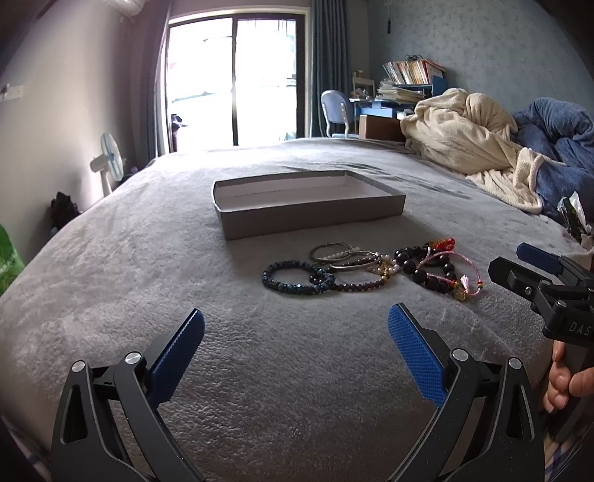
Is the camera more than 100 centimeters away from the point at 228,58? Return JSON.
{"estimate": true}
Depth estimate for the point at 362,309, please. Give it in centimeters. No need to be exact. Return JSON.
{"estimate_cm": 16}
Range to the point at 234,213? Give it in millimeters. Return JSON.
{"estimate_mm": 256}
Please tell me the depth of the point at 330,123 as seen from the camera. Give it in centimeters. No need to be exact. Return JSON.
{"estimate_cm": 166}
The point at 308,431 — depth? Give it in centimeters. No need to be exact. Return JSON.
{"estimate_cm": 9}
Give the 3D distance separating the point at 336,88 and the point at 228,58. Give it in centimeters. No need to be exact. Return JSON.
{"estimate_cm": 141}
